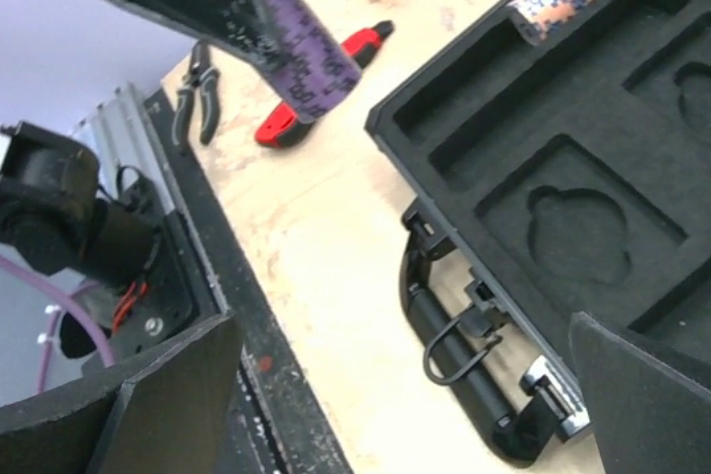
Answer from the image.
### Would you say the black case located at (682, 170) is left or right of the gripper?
right

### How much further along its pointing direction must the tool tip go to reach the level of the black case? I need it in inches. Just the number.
4.7

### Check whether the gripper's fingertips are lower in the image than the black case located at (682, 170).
yes

